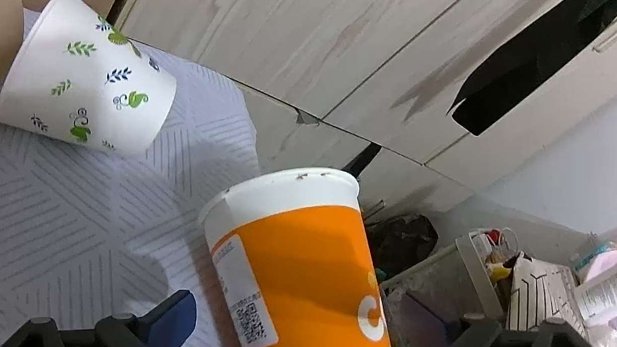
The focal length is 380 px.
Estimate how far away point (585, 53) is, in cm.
62.0
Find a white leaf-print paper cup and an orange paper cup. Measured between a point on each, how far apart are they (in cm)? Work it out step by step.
White leaf-print paper cup: at (78, 84), depth ≈ 13.6 cm
Orange paper cup: at (285, 236), depth ≈ 14.4 cm
Gap in the image plane ≈ 11.0 cm
Depth gap = 14.4 - 13.6 = 0.8 cm
Distance = sqrt(gap in the image plane^2 + depth gap^2) = sqrt(11.0^2 + 0.8^2) = 11.0 cm
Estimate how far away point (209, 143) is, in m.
0.249
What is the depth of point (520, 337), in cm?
8.3
